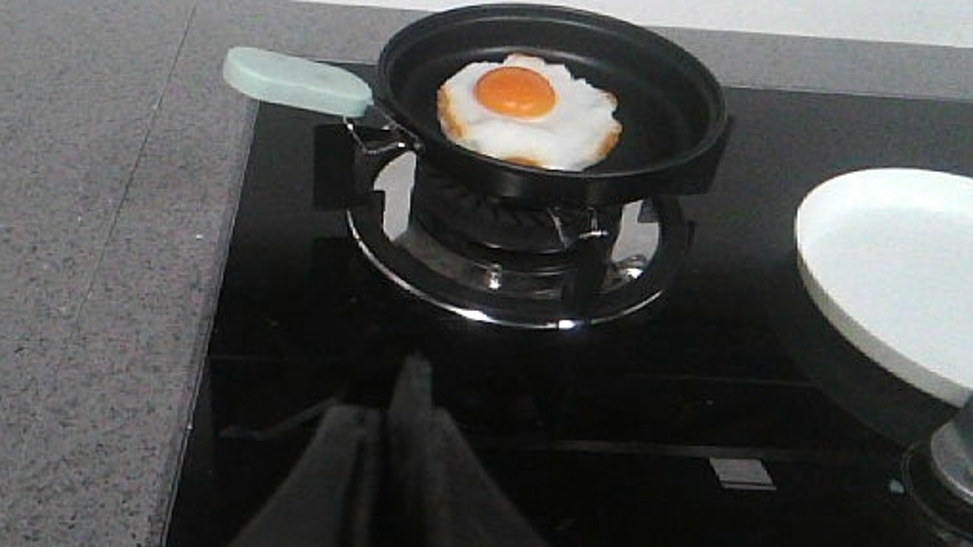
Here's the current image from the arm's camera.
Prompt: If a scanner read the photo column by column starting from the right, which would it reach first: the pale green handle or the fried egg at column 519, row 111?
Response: The fried egg.

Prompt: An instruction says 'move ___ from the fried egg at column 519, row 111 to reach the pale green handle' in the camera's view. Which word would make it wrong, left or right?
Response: Right.

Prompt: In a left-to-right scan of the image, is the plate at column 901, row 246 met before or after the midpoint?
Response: After.

